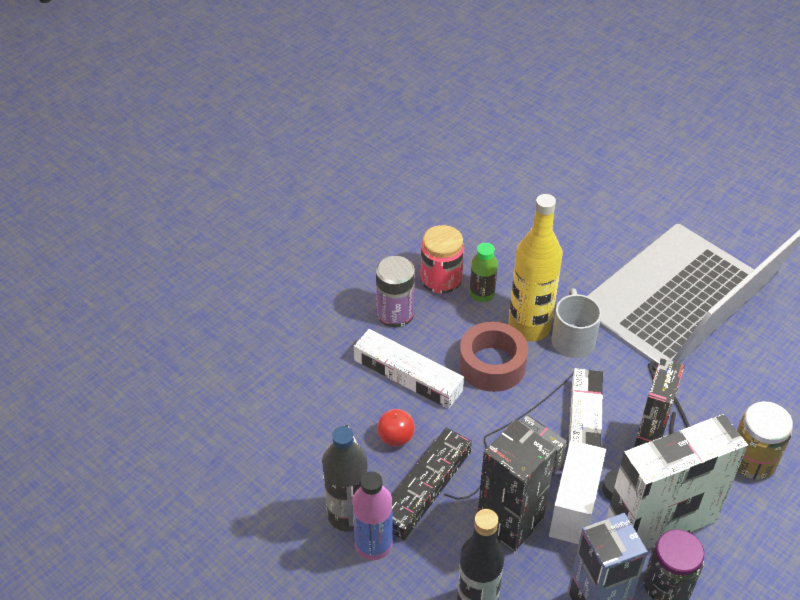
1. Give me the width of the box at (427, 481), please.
0.05m
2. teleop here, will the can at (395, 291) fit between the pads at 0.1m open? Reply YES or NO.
YES
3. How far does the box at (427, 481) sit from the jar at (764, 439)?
0.51m
